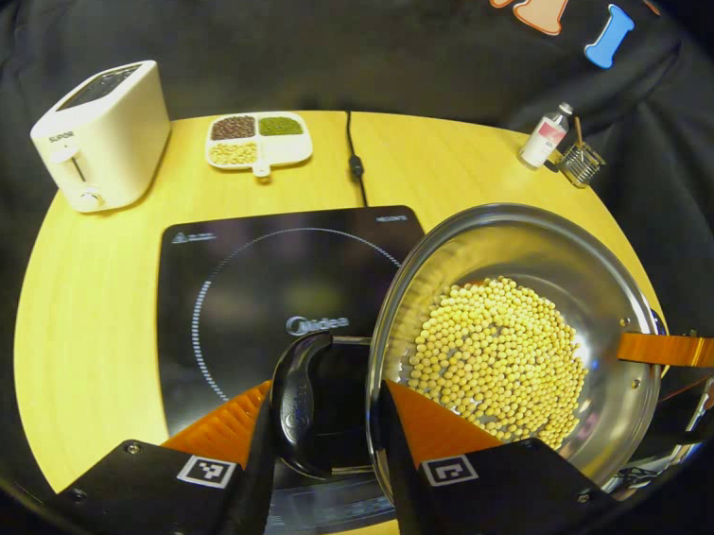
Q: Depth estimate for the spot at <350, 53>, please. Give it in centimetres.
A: Roughly 36.0 cm
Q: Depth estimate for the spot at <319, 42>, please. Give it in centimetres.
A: Roughly 32.9 cm
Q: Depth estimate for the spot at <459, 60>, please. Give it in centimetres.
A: Roughly 39.6 cm
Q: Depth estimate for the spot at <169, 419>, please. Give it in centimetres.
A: Roughly 16.9 cm
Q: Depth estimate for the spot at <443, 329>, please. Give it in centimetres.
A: Roughly 21.1 cm
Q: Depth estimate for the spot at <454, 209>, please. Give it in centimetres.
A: Roughly 41.6 cm
